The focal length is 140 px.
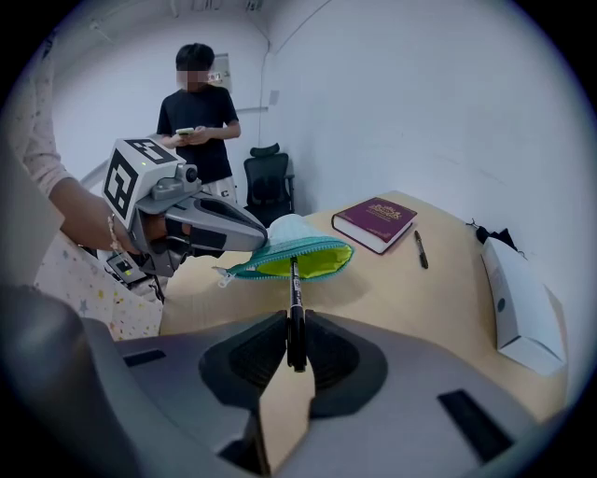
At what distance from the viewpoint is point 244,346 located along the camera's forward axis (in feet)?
0.18

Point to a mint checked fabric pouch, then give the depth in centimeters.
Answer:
(297,251), 14.5 centimeters

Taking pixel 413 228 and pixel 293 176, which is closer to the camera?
pixel 413 228

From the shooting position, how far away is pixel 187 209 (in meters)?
0.12

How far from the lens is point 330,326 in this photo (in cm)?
7.6

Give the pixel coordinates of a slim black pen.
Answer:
(295, 302)

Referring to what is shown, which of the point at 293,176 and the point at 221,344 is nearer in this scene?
the point at 221,344

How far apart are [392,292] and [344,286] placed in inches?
3.49

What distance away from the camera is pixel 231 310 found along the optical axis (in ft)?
0.71

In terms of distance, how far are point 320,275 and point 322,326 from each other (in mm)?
96

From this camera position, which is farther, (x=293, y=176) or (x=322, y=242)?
(x=293, y=176)

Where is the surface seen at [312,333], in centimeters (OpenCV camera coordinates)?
(0.9, 6.3, 8.6)

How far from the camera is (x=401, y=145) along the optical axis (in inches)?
19.91

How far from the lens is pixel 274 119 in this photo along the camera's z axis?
1.31 meters

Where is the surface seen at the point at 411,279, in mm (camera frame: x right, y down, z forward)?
(225, 76, 231)

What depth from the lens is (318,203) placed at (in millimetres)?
1315

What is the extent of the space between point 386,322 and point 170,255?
0.31 metres

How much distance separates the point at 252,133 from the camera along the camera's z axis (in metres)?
1.33

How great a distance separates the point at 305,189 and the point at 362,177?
72.1 cm
